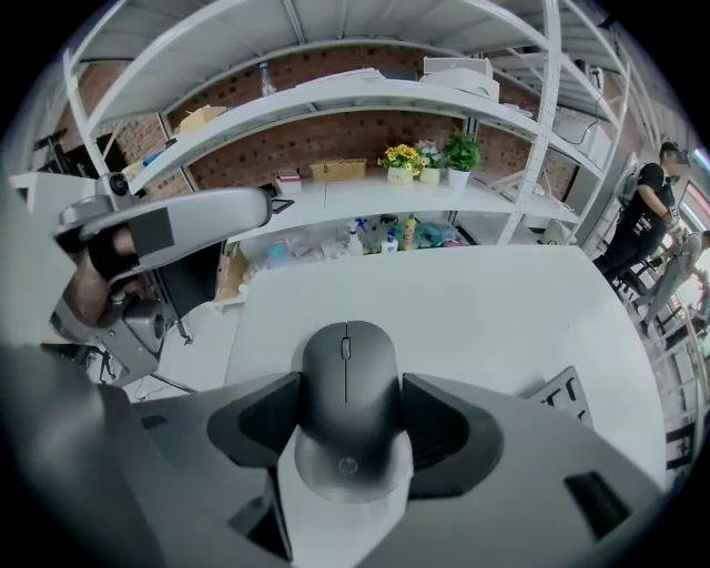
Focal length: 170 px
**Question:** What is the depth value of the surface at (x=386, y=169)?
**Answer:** ~89.7 cm

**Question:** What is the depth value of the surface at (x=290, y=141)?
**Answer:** ~80.1 cm

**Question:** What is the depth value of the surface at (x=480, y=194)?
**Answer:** ~66.8 cm

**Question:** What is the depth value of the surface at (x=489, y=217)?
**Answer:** ~127.8 cm

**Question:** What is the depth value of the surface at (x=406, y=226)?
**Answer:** ~95.9 cm

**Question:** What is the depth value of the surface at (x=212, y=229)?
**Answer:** ~7.1 cm

